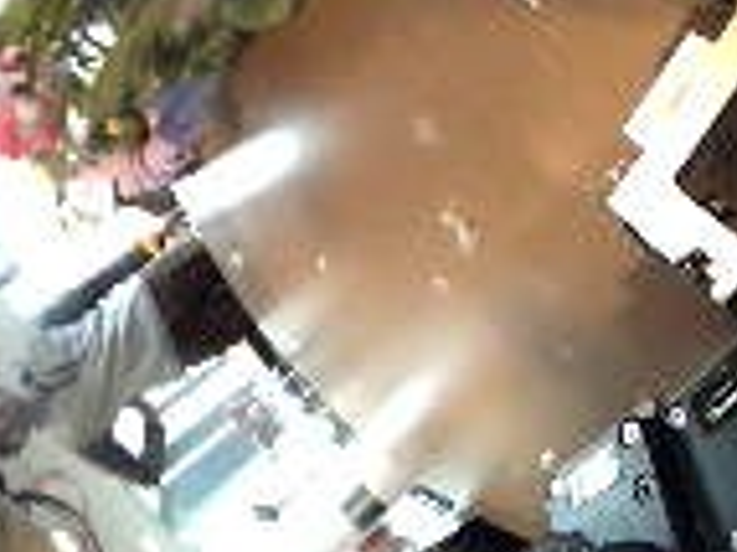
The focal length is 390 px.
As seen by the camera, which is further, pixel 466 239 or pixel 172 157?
pixel 172 157

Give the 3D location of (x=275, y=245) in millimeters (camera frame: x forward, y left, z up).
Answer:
(287, 66, 20)

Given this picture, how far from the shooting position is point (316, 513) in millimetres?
444

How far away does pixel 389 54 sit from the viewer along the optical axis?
10.1 centimetres

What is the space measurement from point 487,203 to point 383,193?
48 mm

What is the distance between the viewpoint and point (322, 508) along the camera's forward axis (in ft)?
1.466

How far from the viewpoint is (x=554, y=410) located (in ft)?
0.457

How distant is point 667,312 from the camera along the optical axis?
7.6cm

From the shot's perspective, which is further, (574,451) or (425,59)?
(574,451)

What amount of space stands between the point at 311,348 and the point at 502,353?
0.868 feet

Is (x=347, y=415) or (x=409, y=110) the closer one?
(x=409, y=110)

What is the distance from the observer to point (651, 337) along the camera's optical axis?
84 mm

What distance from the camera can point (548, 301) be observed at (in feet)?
0.349

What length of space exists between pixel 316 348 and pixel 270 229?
5.17 inches

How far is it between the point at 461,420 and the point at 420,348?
0.056 meters

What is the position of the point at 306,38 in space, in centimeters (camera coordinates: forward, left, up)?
(12.9, 2.8, 8.2)

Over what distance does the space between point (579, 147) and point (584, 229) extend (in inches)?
0.84

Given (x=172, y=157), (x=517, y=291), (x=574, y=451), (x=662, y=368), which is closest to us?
(x=662, y=368)

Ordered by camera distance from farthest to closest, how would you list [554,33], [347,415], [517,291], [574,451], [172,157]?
[347,415] → [172,157] → [574,451] → [517,291] → [554,33]

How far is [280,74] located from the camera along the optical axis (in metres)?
0.157

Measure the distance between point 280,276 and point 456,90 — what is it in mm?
253

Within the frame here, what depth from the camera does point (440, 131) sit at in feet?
0.334

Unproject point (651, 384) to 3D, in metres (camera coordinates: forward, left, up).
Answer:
(0.093, -0.078, -0.036)
